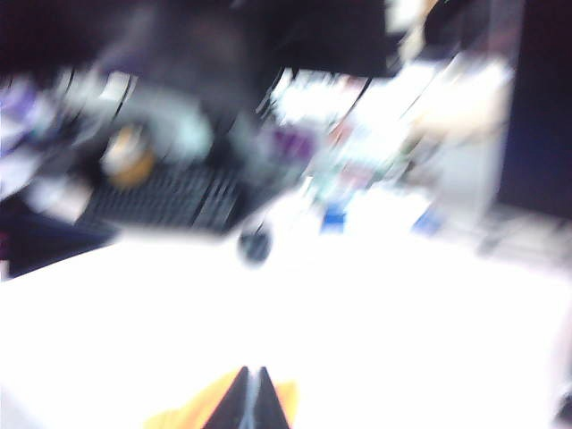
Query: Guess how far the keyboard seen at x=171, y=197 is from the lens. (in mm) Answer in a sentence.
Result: Measured from the camera, the keyboard seen at x=171, y=197 is 822 millimetres away.
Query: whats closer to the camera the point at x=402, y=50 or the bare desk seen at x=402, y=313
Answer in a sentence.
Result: Of the bare desk seen at x=402, y=313 and the point at x=402, y=50, the one nearer the lens is the bare desk seen at x=402, y=313.
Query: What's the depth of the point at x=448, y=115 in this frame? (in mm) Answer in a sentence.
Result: The z-distance from the camera to the point at x=448, y=115 is 703 millimetres.
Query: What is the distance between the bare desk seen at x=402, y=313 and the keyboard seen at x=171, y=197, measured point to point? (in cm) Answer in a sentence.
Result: The estimated distance from the keyboard seen at x=171, y=197 to the bare desk seen at x=402, y=313 is 50.2 centimetres.
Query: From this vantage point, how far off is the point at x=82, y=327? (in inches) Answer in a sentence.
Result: The distance from the camera to the point at x=82, y=327 is 25.5 inches.
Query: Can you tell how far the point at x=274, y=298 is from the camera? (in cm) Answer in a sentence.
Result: Seen from the camera, the point at x=274, y=298 lies at a depth of 62.8 centimetres.
